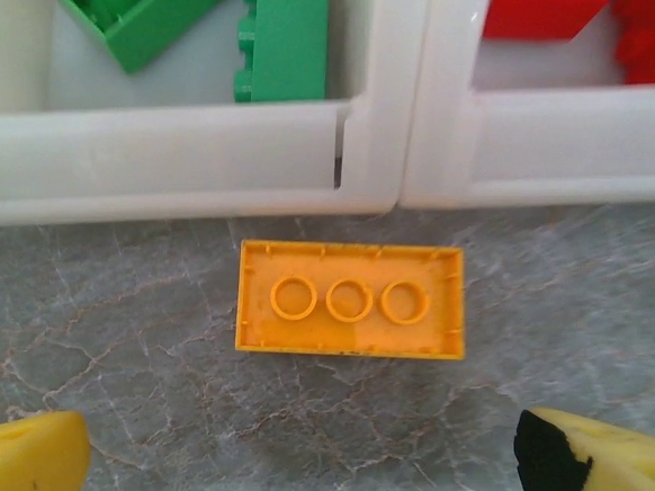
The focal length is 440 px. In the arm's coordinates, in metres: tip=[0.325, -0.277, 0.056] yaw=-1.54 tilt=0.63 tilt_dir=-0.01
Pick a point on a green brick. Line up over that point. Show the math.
Green brick: at (284, 32)
Where the gripper would land: (293, 408)
Error right in the image ≈ -0.002 m
Error up in the image ≈ 0.101 m
Image right, in the arm's axes = (cos(yaw), sin(yaw)) = (cos(-1.54), sin(-1.54)) = (0.031, -1.000)
Image up, in the arm's axes = (-sin(yaw), cos(yaw)) = (1.000, 0.031)
Move = error right × image right + error up × image up = -0.002 × (0.031, -1.000) + 0.101 × (1.000, 0.031) = (0.101, 0.005) m
Target = tip + move = (0.325, -0.277) + (0.101, 0.005) = (0.426, -0.272) m
Length of the move = √(0.101² + 0.005²) = 0.101 m
Lined up to begin with (within 0.02 m)? 0.101 ≥ 0.02, so no
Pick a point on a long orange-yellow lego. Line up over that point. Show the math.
Long orange-yellow lego: at (313, 297)
Where the gripper would land: (293, 408)
Error right in the image ≈ 0.006 m
Error up in the image ≈ 0.032 m
Image right, in the arm's axes = (cos(yaw), sin(yaw)) = (cos(-1.54), sin(-1.54)) = (0.031, -1.000)
Image up, in the arm's axes = (-sin(yaw), cos(yaw)) = (1.000, 0.031)
Move = error right × image right + error up × image up = 0.006 × (0.031, -1.000) + 0.032 × (1.000, 0.031) = (0.032, -0.005) m
Target = tip + move = (0.325, -0.277) + (0.032, -0.005) = (0.357, -0.282) m
Length of the move = √(0.032² + (-0.005)²) = 0.032 m
Lined up to begin with (within 0.02 m)? 0.032 ≥ 0.02, so no
